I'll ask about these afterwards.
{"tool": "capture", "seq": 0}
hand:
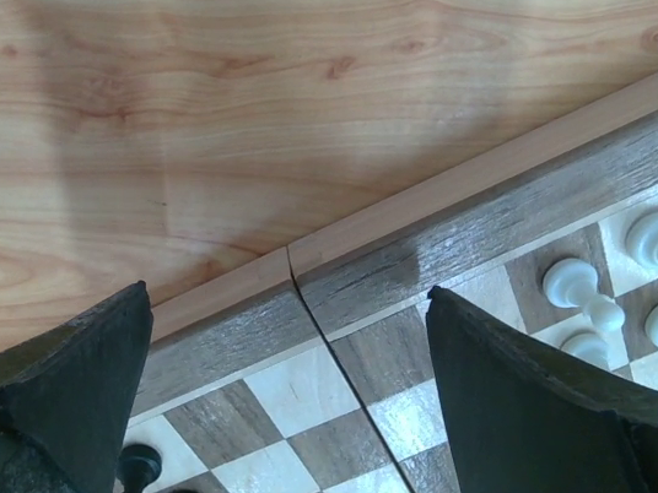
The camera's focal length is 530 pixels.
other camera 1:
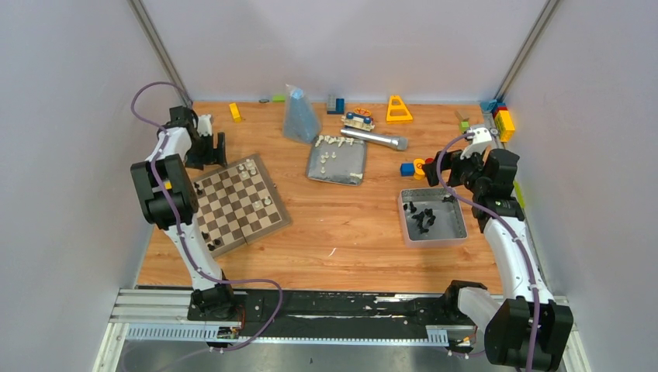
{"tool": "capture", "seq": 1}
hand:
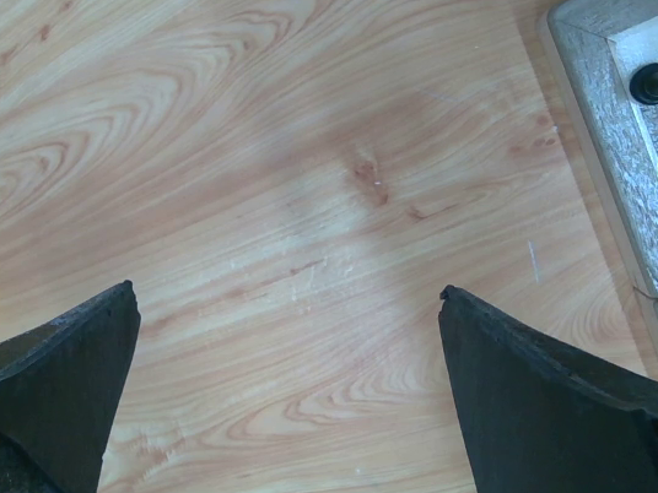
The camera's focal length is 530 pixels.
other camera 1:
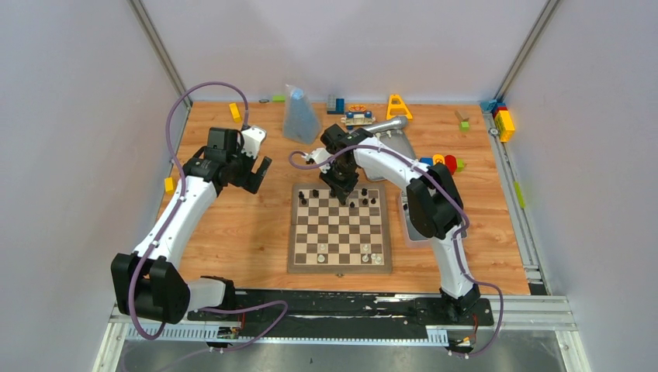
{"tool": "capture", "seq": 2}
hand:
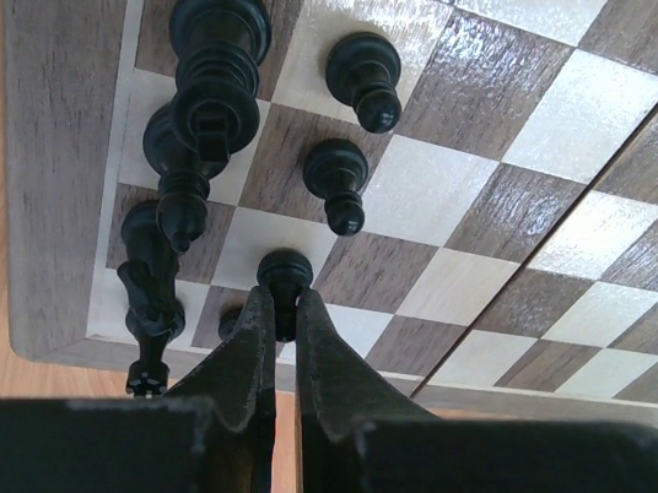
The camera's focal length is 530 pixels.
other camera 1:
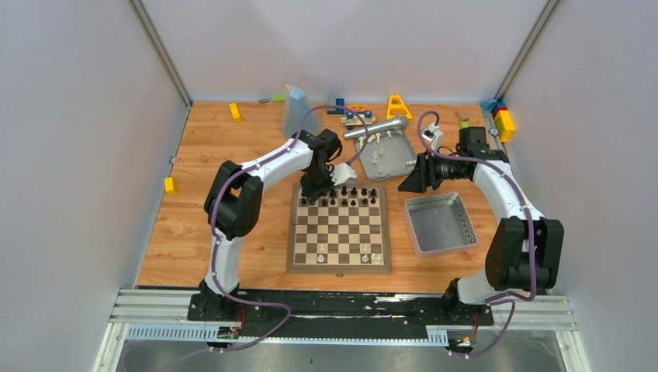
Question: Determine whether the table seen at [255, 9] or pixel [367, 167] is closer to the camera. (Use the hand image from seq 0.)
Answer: the table seen at [255, 9]

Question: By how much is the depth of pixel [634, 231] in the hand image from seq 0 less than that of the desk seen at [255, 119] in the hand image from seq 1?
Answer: 12.8 cm

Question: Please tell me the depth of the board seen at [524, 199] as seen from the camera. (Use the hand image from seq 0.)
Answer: roughly 15.5 cm

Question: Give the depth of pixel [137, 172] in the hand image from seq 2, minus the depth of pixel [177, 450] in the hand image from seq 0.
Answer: -5.5 cm

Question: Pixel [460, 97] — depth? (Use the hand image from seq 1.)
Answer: roughly 27.4 cm

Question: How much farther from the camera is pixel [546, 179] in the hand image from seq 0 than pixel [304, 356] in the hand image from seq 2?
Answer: 5.8 cm

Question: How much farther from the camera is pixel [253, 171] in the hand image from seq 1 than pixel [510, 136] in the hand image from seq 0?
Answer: 12.5 cm

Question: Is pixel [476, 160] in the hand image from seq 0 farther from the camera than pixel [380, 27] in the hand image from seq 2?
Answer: yes

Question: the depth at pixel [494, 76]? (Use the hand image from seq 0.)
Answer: roughly 16.2 cm

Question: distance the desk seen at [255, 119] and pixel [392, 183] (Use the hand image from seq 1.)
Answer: roughly 8.3 cm

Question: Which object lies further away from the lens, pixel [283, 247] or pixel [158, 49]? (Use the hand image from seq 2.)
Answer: pixel [283, 247]

